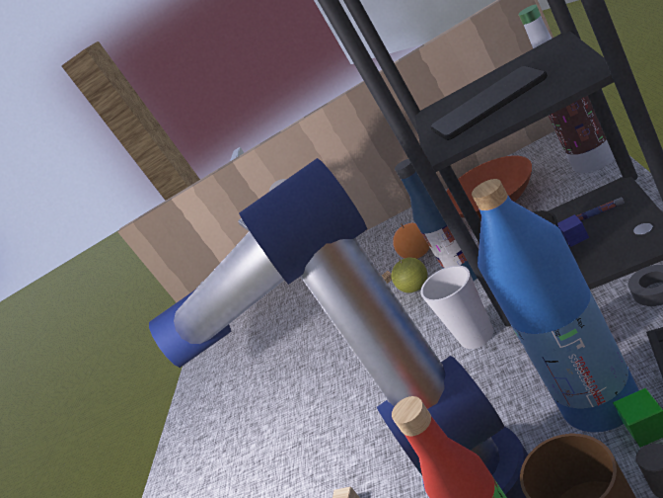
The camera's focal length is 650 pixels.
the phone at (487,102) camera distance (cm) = 89
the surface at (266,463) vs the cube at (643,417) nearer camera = cube at (643,417)
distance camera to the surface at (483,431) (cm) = 68
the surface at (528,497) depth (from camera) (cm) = 62
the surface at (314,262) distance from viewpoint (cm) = 66
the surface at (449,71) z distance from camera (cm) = 130
